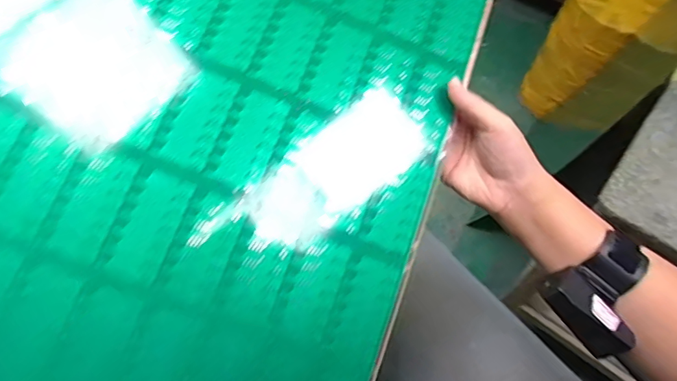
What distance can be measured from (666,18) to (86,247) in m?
1.408

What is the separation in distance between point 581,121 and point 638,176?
769mm

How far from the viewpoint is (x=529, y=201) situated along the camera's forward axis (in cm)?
39.9

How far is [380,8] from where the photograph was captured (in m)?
0.406

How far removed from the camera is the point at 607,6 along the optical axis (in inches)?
43.98

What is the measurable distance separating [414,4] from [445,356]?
0.365 metres

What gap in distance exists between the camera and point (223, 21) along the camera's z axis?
365mm

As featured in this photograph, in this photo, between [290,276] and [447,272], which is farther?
[447,272]

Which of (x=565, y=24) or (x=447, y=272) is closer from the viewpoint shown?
(x=447, y=272)

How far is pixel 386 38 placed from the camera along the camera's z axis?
1.313 feet

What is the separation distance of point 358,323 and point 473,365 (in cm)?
21.1

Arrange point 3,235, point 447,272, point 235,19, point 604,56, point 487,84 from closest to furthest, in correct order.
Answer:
point 3,235
point 235,19
point 447,272
point 604,56
point 487,84

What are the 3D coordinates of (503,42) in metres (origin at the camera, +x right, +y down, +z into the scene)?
(0.517, -0.472, 1.491)

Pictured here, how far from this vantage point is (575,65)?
1243 millimetres

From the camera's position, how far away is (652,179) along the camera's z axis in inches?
25.99

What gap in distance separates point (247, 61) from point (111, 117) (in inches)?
4.47

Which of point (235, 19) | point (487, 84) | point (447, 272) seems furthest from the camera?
point (487, 84)

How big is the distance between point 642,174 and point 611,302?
0.348 m

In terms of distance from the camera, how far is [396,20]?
0.407 meters

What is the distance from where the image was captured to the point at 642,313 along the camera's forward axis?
387mm

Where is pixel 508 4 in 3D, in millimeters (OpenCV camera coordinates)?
(557, -620, 1554)

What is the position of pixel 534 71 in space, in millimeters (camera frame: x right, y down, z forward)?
(543, -337, 1330)

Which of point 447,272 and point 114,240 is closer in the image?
point 114,240
